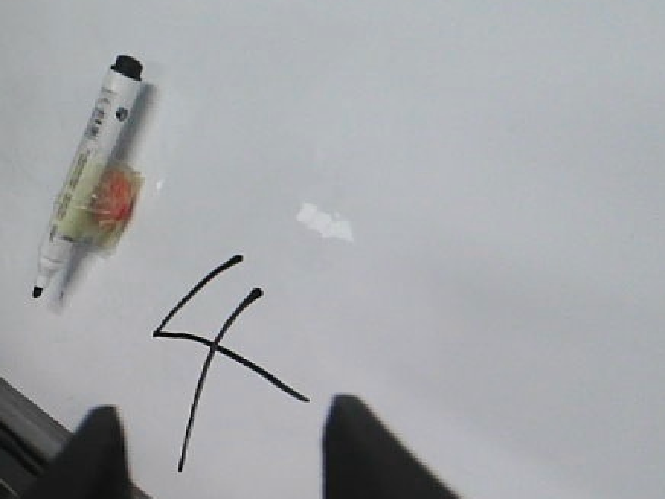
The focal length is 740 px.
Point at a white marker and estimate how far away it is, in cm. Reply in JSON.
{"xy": [122, 80], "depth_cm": 34.6}
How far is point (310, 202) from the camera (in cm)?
30.5
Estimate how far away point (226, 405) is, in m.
0.327
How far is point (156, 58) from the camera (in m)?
0.369
